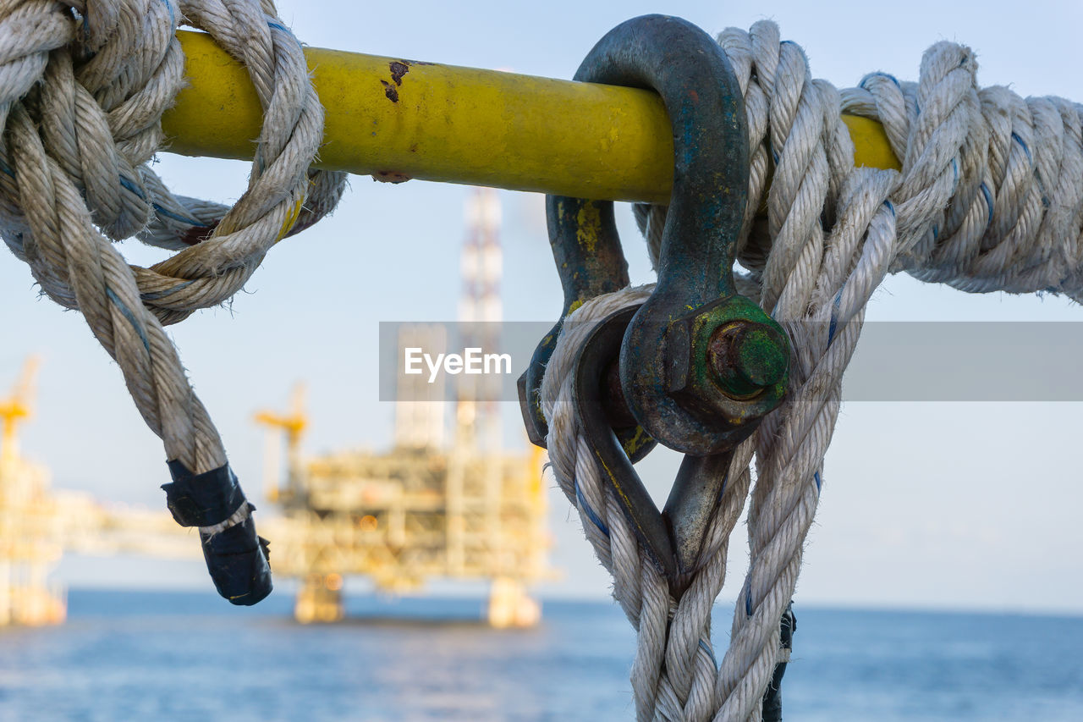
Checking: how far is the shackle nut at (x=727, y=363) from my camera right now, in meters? 0.703 meters from the camera.
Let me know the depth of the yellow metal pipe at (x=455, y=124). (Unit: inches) The camera is 28.5 inches from the yellow metal pipe at (x=455, y=124).
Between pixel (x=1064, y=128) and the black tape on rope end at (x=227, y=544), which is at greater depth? Pixel (x=1064, y=128) is further away.
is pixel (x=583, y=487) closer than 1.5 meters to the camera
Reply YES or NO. YES
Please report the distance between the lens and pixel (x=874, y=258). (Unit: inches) It's 30.7 inches away.
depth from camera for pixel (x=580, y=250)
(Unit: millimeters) Close to 813 millimeters.
